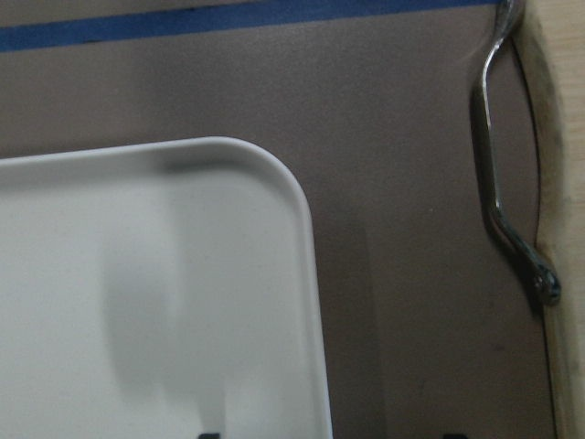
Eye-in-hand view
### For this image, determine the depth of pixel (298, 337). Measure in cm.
~16 cm.

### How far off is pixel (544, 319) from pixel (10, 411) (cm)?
~21 cm.

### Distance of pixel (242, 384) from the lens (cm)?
~16 cm.

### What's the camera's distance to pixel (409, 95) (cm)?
~16 cm.

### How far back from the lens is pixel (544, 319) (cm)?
~16 cm.

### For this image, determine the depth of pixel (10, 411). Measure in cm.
~17 cm.

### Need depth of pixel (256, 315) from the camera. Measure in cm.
~16 cm.

